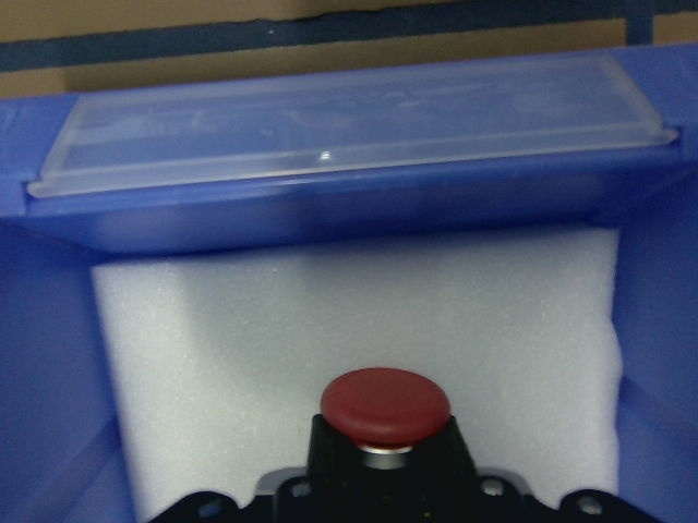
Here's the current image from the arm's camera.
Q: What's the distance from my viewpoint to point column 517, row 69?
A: 137 millimetres.
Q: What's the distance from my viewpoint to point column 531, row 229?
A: 162 millimetres.
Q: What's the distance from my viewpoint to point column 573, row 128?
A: 125 millimetres.
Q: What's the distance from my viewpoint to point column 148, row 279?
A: 161 millimetres.
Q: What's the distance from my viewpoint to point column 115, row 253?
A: 159 millimetres.
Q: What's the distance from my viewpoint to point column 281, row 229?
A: 148 millimetres.
